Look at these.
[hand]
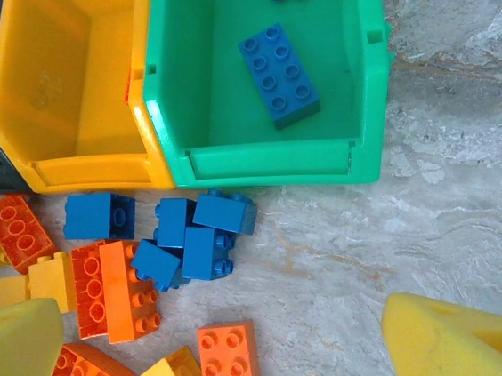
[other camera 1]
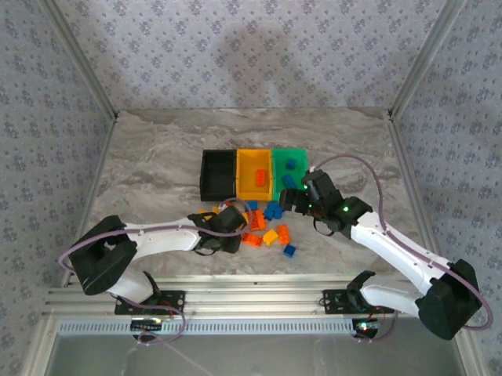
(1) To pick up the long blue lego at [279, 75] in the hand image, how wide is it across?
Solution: around 3.1 cm
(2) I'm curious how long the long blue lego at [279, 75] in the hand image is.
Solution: around 6.6 cm
